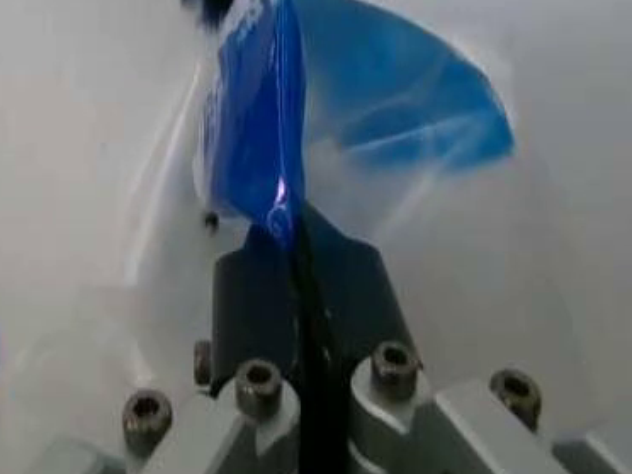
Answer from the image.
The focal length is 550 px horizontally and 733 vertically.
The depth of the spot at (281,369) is 9.0 centimetres.
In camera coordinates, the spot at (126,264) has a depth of 41.0 centimetres.
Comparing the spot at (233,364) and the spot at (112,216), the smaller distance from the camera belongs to the spot at (233,364).
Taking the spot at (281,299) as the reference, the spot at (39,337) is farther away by 33.8 centimetres.
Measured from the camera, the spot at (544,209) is 37.4 centimetres away.
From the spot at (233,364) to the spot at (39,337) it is 41.9 centimetres.
